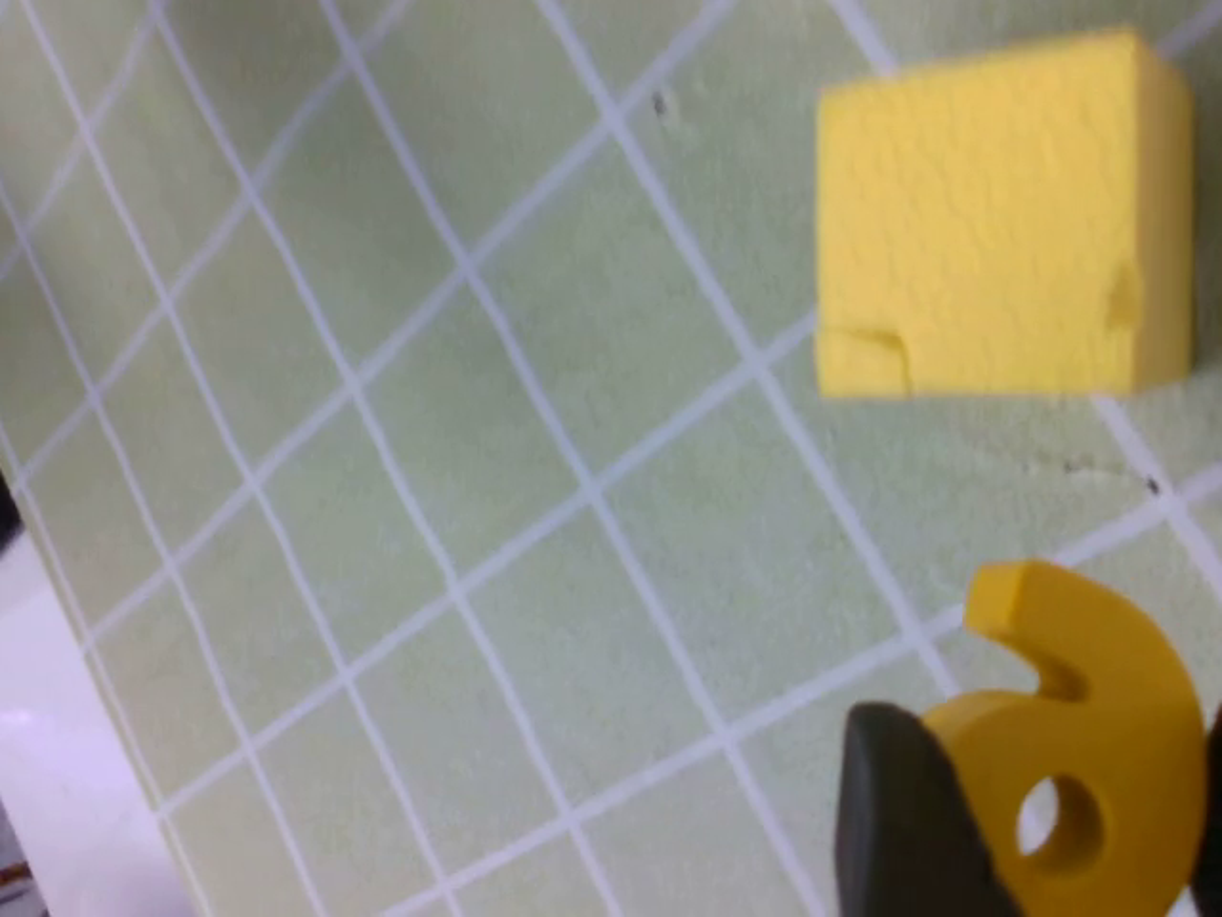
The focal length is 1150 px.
Find the true width of the yellow cube. Report lengths in centimetres. Say it as you would aloud. -> Five centimetres.
What's the z-distance of the yellow cube from the camera (centimetres)? Say it as you would aloud. -> Twelve centimetres.
